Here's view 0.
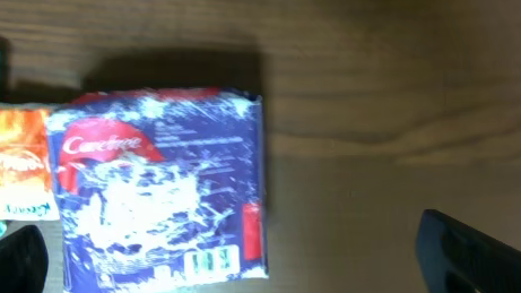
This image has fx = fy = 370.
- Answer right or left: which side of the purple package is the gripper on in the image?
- right
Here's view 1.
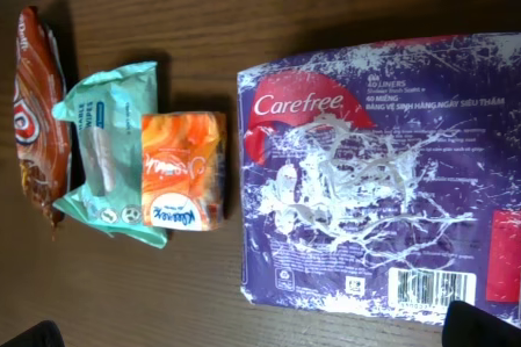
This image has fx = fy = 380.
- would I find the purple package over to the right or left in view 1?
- right
